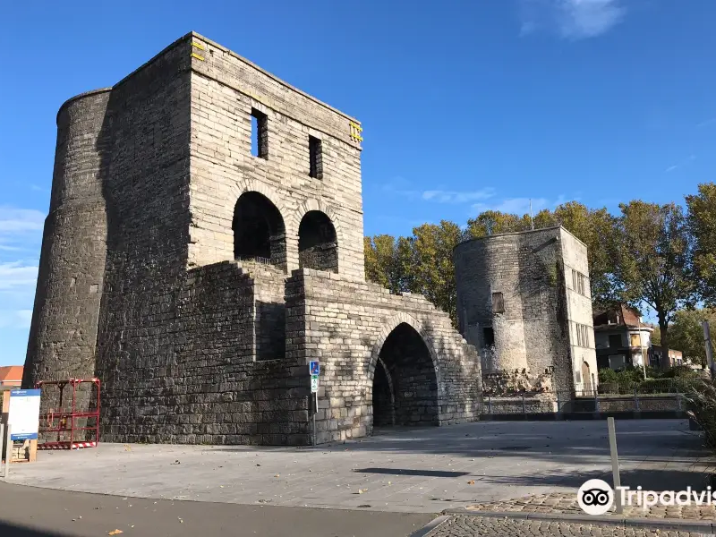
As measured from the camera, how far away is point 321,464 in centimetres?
1036

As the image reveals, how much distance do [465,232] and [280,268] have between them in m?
29.4

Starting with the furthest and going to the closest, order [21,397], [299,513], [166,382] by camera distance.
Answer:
[166,382] → [21,397] → [299,513]

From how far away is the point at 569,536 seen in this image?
16.1ft

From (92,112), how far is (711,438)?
2087cm

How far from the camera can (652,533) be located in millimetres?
4914

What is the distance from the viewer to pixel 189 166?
1728 centimetres

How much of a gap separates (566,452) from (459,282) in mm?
24703

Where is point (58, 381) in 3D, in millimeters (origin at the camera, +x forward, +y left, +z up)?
(17386, 8490, -3214)

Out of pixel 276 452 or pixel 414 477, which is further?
pixel 276 452

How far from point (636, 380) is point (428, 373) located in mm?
22903

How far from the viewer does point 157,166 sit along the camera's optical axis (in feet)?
60.8

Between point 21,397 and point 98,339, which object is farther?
point 98,339

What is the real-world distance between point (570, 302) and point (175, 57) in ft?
76.7

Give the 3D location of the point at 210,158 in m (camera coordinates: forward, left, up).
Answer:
(17.86, 4.32, 3.22)

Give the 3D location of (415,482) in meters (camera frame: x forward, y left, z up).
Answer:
(7.86, -0.76, -2.80)

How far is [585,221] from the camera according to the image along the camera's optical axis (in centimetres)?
4077

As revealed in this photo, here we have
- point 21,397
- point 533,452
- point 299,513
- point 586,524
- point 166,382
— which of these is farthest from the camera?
point 166,382

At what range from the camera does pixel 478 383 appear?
68.9 feet

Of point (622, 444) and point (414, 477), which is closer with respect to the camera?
point (414, 477)

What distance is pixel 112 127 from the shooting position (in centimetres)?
2076

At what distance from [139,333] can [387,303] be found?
7333 millimetres

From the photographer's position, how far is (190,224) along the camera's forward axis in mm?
16991
